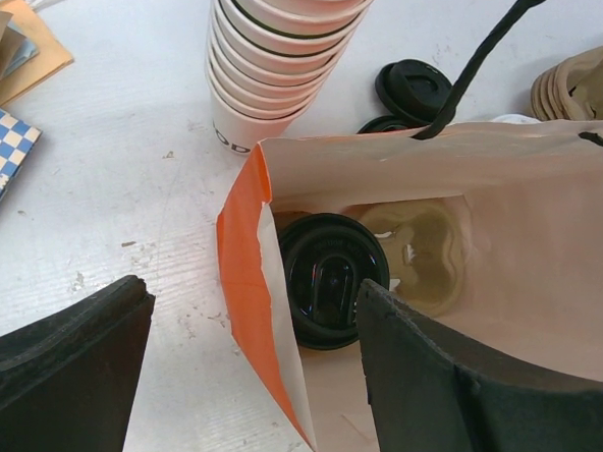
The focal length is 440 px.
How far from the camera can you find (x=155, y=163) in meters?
0.408

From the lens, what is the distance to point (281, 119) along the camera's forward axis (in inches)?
13.03

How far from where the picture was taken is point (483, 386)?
6.3cm

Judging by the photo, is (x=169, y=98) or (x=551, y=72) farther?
(x=551, y=72)

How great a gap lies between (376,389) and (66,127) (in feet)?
1.270

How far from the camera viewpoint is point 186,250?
40.0 centimetres

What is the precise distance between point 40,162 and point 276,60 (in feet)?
0.862

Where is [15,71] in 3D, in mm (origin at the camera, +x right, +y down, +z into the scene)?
(-261, -142, 382)

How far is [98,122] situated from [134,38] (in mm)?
95

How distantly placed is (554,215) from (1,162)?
41.6cm

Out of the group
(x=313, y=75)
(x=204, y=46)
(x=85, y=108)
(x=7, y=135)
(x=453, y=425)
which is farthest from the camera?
(x=204, y=46)

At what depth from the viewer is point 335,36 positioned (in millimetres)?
238

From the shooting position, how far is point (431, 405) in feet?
0.262

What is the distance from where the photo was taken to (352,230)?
28.7 cm

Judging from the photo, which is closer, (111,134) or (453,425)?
(453,425)

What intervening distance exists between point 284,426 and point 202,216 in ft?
0.677

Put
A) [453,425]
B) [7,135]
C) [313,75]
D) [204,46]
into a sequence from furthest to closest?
[204,46] > [7,135] > [313,75] > [453,425]

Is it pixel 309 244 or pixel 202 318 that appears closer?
pixel 309 244

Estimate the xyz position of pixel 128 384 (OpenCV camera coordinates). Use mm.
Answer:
(-50, 46, 123)

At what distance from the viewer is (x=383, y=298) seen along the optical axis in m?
0.120

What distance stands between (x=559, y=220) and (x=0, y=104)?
1.486ft

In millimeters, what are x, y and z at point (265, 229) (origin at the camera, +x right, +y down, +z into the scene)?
(-13, 1, 156)

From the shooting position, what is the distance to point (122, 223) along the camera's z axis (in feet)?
1.281
